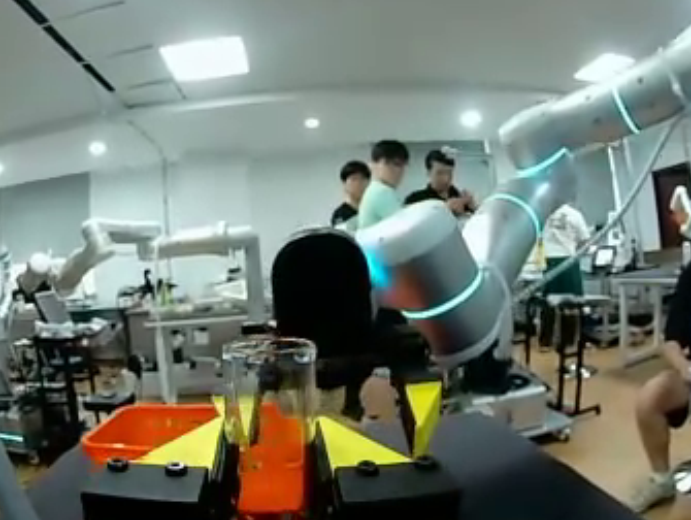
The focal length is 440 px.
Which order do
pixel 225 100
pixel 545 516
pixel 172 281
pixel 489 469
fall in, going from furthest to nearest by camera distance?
pixel 172 281
pixel 225 100
pixel 489 469
pixel 545 516

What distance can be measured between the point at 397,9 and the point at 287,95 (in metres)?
1.457

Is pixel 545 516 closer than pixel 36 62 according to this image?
Yes

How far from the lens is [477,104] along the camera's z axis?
427.0cm

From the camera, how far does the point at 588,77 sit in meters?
3.745

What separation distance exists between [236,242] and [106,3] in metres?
1.641

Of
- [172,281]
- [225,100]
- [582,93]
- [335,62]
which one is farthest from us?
[172,281]

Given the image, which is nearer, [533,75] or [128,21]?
[128,21]

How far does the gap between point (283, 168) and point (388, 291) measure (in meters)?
5.019

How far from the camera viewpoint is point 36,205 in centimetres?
481.0

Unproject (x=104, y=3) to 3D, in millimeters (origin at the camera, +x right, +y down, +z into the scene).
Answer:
(-1316, -1504, 1917)

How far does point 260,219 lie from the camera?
17.156ft

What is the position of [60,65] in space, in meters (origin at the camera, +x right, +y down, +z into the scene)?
(-1.975, -1.430, 2.422)

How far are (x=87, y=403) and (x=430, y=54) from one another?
3519 mm

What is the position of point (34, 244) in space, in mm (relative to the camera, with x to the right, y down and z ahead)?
(-4126, -210, 4787)

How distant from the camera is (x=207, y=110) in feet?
12.158

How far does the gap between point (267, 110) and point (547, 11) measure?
8.778ft

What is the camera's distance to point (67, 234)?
488.0 centimetres

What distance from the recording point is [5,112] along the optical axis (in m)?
2.835

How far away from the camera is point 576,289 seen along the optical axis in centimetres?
233.7

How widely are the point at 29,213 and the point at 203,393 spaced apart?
386.0 centimetres

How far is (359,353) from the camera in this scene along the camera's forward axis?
298mm
